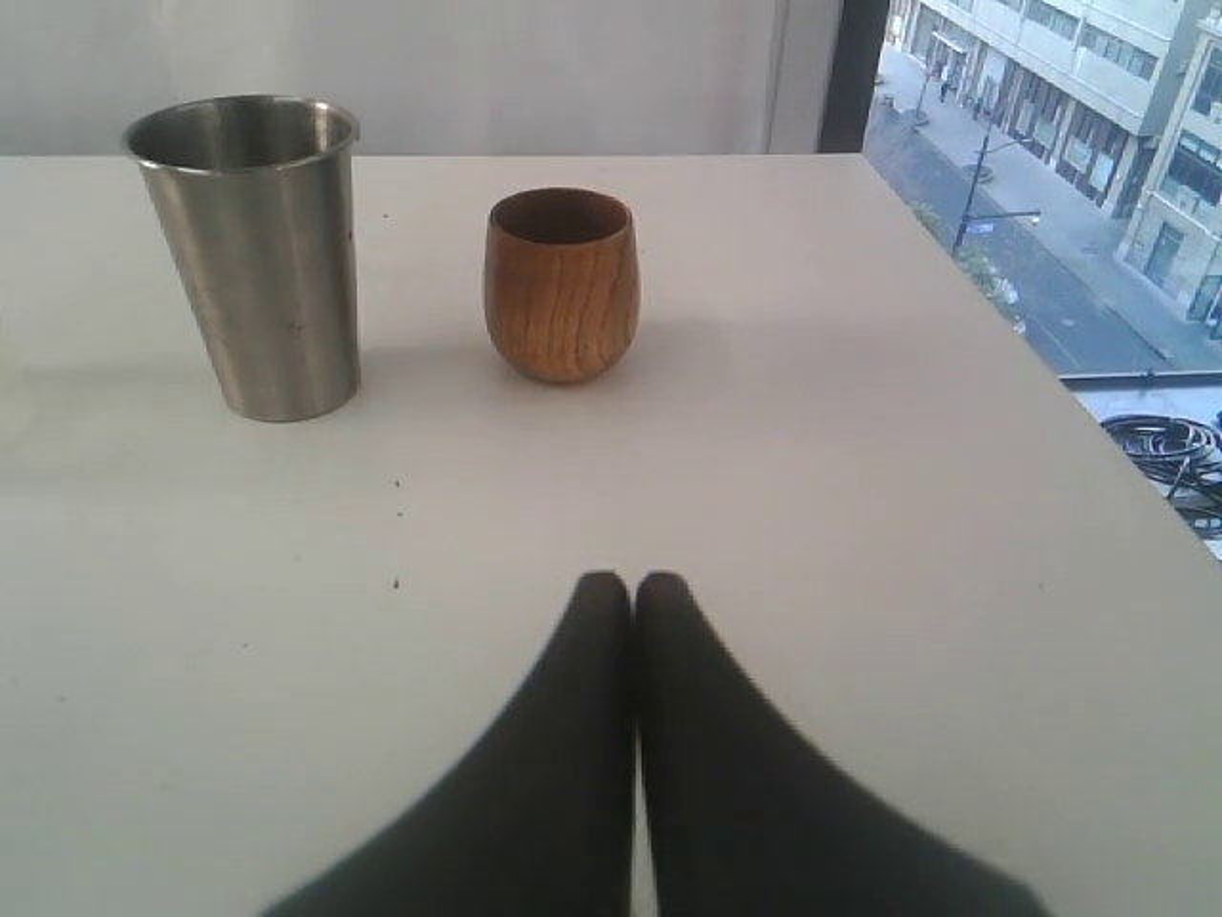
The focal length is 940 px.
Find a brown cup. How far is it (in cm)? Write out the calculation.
Location: (562, 277)
Edges: (561, 188), (561, 383)
Size in the image = 383 − 188 = 195 px
Physical size ≈ 9.3 cm
Distance = focal length × physical size ÷ size in the image = 940 × 9.3 ÷ 195 = 44.8 cm
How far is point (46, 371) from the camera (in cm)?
44.9
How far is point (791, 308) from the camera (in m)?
0.548
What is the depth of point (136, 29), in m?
0.698
